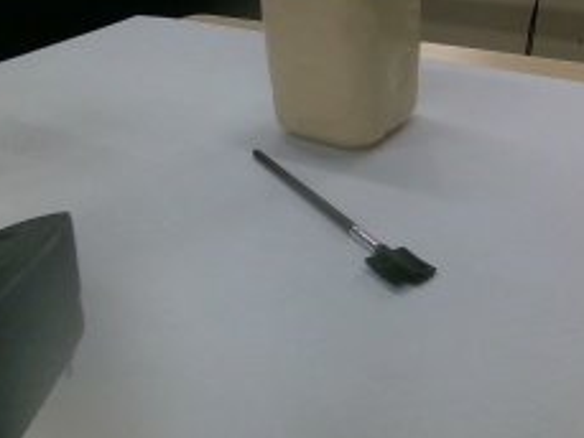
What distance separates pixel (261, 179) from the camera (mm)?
346 mm

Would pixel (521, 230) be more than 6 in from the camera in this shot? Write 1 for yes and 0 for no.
1

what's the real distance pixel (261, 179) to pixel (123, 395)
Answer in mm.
165 mm

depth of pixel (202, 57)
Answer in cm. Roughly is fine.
56 cm

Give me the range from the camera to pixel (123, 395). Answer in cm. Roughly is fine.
22 cm

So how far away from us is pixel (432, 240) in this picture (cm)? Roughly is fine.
28 cm

